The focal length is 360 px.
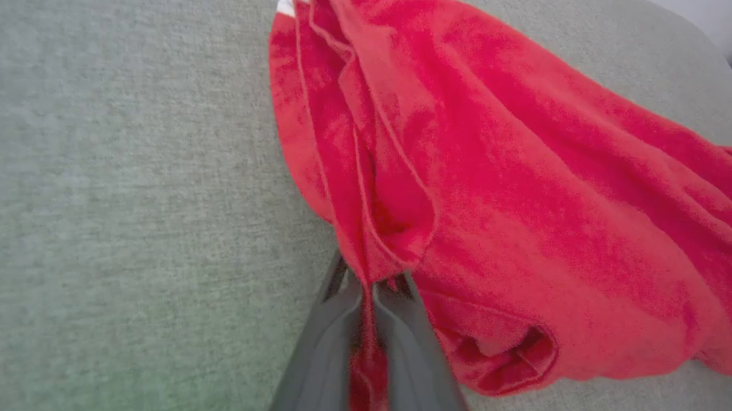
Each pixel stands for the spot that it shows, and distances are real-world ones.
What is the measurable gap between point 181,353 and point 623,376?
7.00 inches

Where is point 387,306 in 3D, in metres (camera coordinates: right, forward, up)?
(0.005, 0.077, -0.022)

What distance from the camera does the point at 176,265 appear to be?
101mm

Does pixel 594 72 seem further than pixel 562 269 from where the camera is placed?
Yes

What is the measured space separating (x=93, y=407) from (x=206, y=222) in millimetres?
53

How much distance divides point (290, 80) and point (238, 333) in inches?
3.37

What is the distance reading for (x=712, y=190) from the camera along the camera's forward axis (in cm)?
18.0

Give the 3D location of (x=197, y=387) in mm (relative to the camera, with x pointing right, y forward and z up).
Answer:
(-44, 93, -48)

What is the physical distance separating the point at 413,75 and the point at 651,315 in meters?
0.140

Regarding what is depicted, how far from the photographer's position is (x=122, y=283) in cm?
9.5

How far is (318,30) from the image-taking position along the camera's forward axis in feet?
0.442

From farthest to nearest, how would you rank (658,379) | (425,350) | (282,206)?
(658,379) > (282,206) > (425,350)

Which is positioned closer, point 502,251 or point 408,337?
point 408,337

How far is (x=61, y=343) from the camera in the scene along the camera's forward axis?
8.6 centimetres

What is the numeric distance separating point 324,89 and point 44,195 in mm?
85

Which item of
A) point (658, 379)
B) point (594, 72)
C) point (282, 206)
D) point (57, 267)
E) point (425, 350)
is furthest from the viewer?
point (594, 72)

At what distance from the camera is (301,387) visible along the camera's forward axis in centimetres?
6.1

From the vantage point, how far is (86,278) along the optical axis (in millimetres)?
93

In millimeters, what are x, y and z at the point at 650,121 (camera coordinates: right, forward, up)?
(149, 180, 44)

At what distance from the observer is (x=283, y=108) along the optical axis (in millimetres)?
127

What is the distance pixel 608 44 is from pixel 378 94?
257 mm

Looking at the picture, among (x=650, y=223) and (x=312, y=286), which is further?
(x=650, y=223)

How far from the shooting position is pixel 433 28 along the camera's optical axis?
0.476ft
